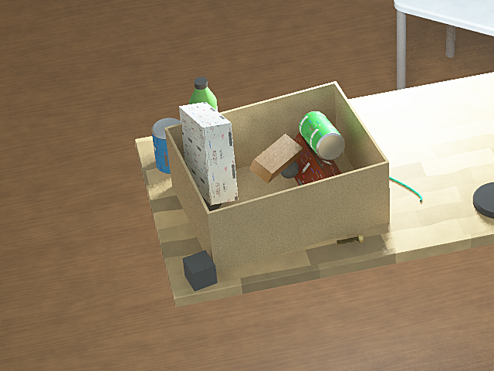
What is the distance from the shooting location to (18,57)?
5.250 meters

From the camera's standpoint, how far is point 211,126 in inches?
124.56

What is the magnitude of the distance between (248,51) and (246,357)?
4.531 feet

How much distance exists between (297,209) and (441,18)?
148.4 cm

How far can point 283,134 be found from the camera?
345.3 centimetres

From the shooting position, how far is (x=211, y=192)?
3204 mm

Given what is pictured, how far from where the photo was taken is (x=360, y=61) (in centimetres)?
510.9

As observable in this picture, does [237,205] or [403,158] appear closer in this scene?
[237,205]

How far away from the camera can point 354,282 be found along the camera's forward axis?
4.344 meters

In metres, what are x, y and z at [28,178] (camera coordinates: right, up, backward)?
(-0.678, 0.023, -4.774)

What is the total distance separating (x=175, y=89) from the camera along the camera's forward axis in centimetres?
506.2

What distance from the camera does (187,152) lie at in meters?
3.330

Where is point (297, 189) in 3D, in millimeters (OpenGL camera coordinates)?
(104, -9, -3160)

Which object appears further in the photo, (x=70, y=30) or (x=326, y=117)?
(x=70, y=30)

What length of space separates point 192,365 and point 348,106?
1.096m

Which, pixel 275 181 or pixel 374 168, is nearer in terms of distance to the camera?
pixel 374 168

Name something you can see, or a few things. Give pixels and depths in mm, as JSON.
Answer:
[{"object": "block", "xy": [275, 158], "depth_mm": 3287}, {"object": "cube", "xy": [200, 270], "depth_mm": 3164}]

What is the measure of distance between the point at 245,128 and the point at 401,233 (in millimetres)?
424
